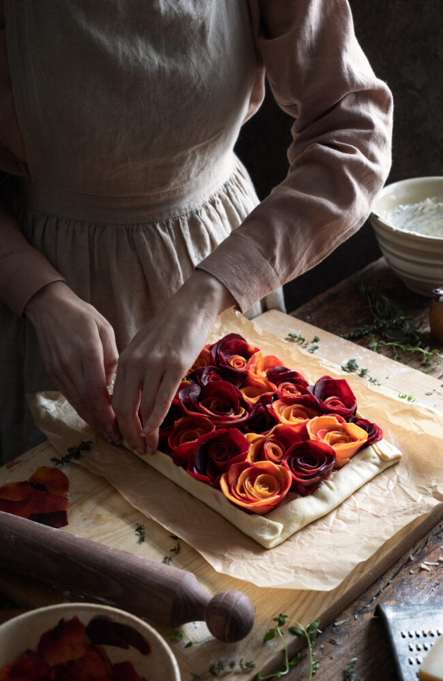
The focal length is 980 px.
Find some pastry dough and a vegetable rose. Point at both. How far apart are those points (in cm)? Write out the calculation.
Pastry dough: at (289, 509), depth ~ 91.8 cm
Vegetable rose: at (212, 454), depth ~ 96.7 cm
Offset in the image plane ~ 8.6 cm
Depth offset = 96.7 - 91.8 = 4.9 cm
Straight-line distance = sqrt(offset in the image plane**2 + depth offset**2) = sqrt(8.6**2 + 4.9**2) = 9.9 cm
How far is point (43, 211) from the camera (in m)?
1.06
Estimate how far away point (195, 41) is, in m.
0.96
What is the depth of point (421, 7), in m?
1.38
